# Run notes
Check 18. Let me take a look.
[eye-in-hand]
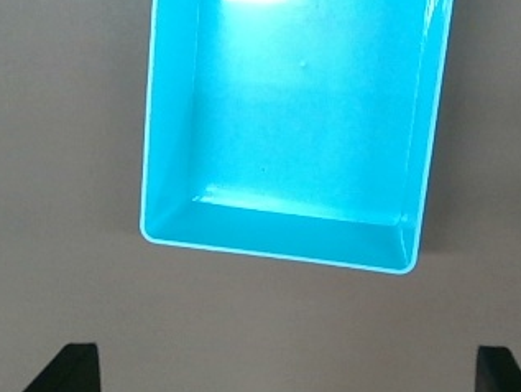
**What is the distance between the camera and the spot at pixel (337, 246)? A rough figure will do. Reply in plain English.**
The depth is 58 centimetres.

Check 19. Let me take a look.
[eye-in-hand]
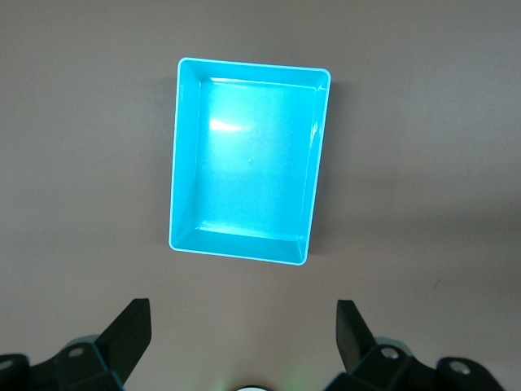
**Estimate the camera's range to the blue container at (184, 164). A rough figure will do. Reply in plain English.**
Its depth is about 56 centimetres.

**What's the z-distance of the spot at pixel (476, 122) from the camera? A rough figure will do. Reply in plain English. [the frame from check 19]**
Estimated at 57 centimetres.

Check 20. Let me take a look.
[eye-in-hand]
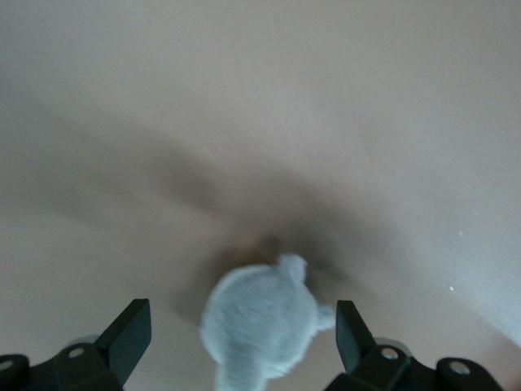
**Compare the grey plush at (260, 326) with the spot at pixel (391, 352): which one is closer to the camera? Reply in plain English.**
Pretty sure it's the spot at pixel (391, 352).

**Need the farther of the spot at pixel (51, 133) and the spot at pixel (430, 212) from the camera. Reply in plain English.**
The spot at pixel (430, 212) is further away.

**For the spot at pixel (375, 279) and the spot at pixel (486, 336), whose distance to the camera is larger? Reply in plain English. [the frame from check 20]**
The spot at pixel (486, 336).

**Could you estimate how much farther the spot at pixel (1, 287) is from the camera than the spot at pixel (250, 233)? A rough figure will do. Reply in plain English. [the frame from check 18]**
13 centimetres.

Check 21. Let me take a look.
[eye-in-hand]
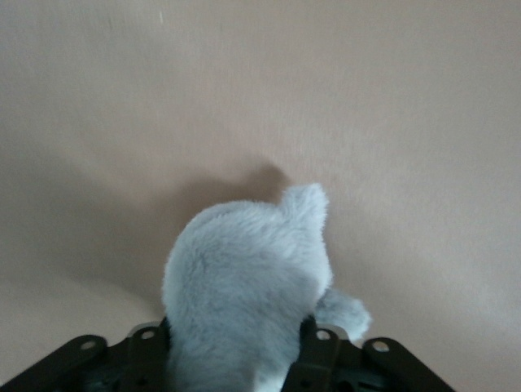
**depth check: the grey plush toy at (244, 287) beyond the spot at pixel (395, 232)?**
nope

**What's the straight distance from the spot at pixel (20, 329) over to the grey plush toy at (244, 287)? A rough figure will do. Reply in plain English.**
Just about 12 centimetres.

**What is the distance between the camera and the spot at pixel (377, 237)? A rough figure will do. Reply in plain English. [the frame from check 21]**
It's about 18 centimetres away.

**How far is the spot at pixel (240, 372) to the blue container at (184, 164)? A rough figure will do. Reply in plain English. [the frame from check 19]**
Roughly 48 centimetres in a straight line.

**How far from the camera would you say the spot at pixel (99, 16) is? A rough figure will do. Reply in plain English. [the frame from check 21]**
The spot at pixel (99, 16) sits about 13 centimetres away.

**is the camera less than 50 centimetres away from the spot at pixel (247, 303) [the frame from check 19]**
nope

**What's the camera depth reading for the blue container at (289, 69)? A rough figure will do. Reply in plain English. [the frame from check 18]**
Around 61 centimetres.

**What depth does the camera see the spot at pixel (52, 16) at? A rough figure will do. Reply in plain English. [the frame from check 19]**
Approximately 59 centimetres.

